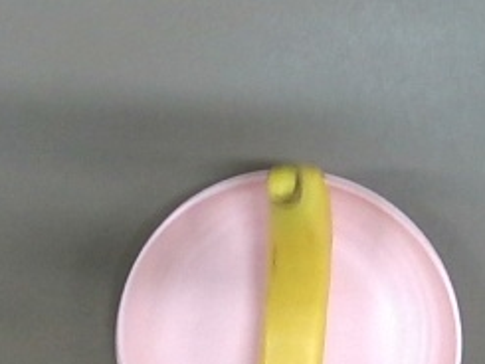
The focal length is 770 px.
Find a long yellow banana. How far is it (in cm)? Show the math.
Location: (297, 293)
Opposite edges: (264, 337), (323, 340)
Span in pixels = √((323 − 264)² + (340 − 337)²) = 59 px
Actual span ≈ 3.2 cm
Distance = focal length × actual span ÷ span in pixels = 770 × 3.2 ÷ 59 = 41.8 cm
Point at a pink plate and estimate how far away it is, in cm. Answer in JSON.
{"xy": [187, 333], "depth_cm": 45.2}
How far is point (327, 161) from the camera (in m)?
0.451
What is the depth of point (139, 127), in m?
0.458
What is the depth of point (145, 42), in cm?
45.6
